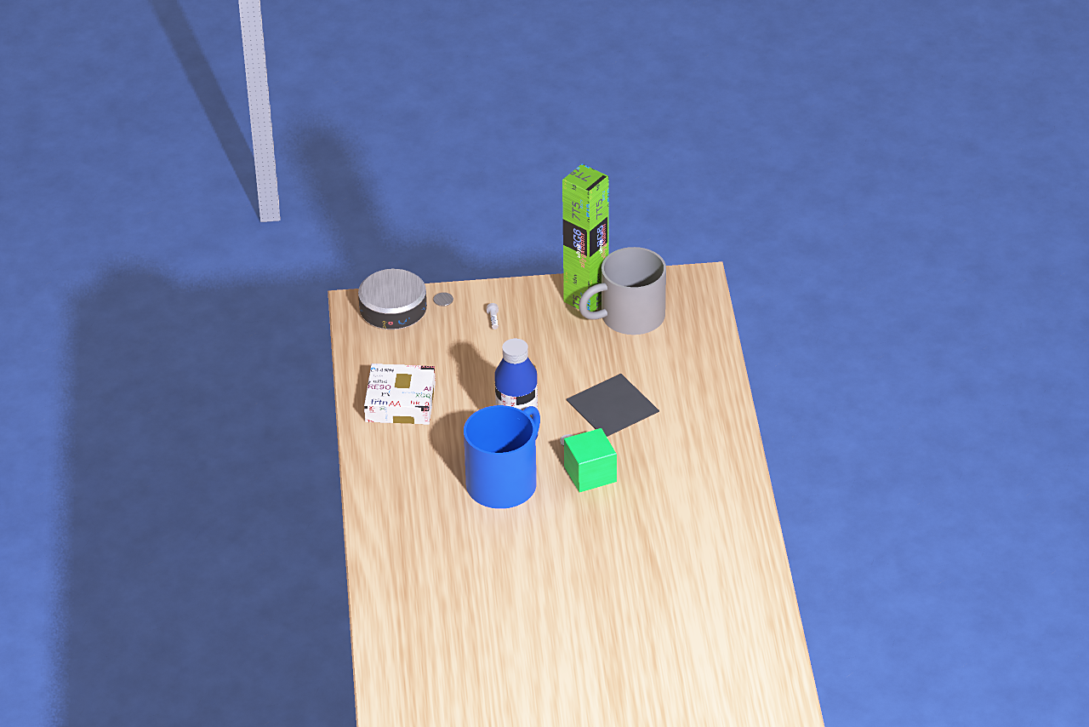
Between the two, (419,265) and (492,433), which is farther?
(419,265)

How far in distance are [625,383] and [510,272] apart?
5.042 feet

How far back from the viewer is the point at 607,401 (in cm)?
364.5

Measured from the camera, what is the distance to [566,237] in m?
3.711

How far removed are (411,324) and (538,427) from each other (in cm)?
27.8

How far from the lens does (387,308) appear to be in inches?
146.80

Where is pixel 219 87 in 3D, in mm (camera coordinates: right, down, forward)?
(-606, -516, 5595)

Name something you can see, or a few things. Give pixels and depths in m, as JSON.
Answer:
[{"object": "coin", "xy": [443, 299], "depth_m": 3.791}, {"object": "mug", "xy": [501, 455], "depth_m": 3.456}]

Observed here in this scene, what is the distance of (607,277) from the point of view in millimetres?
3705

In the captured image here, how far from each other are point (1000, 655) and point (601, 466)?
121.3 centimetres

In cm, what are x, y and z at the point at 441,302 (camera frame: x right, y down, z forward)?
(-13.0, -7.7, 378.6)

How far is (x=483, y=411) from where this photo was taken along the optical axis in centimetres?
351.2

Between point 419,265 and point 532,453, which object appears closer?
point 532,453

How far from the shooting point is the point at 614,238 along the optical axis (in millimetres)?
5251

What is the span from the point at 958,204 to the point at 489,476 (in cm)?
203.6

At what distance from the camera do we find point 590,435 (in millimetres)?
3535

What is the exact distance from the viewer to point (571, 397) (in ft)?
11.977

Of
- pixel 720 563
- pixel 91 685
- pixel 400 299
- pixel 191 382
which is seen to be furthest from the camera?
pixel 191 382
